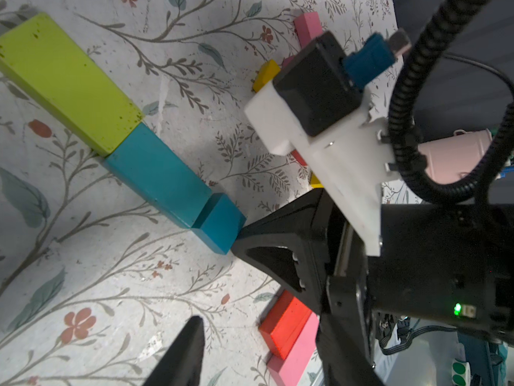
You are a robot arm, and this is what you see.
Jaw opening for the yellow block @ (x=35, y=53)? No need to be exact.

~3 cm

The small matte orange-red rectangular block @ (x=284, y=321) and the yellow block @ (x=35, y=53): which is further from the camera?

The small matte orange-red rectangular block

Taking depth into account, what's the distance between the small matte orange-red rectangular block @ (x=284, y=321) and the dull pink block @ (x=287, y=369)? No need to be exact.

~4 cm

